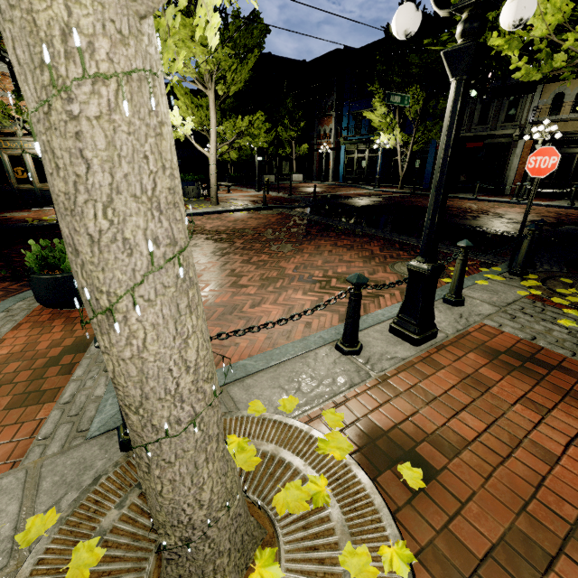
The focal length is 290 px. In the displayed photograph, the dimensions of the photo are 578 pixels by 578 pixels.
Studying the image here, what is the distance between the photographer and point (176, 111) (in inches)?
410

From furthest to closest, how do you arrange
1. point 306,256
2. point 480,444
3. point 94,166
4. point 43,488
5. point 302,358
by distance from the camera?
1. point 306,256
2. point 302,358
3. point 480,444
4. point 43,488
5. point 94,166

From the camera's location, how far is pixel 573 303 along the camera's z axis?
3.97 metres

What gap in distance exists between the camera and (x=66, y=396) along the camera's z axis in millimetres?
2430

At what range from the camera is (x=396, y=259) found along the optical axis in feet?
20.8

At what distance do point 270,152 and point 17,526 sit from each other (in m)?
31.5

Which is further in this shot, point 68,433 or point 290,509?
point 68,433

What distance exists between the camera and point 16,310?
3.87m

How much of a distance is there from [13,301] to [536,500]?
19.6 ft

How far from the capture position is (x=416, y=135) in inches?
820

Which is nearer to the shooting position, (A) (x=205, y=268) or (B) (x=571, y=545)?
(B) (x=571, y=545)

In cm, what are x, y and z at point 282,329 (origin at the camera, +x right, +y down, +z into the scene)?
(-9, 51, 368)

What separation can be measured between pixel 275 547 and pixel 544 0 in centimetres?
607

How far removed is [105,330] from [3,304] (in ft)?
15.5

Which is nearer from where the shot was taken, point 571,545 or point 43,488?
point 571,545

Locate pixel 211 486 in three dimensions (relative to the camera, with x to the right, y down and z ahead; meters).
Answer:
(-0.29, 0.74, 1.08)

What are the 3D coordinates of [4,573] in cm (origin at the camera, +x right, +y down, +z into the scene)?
(-135, 136, 138)

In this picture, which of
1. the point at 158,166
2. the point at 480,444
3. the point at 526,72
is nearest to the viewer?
the point at 158,166

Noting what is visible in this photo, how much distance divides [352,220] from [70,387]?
972cm

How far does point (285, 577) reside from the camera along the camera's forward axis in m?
1.35

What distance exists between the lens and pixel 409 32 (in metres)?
2.58

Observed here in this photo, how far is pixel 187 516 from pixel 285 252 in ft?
19.9

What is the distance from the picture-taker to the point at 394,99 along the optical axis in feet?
45.6
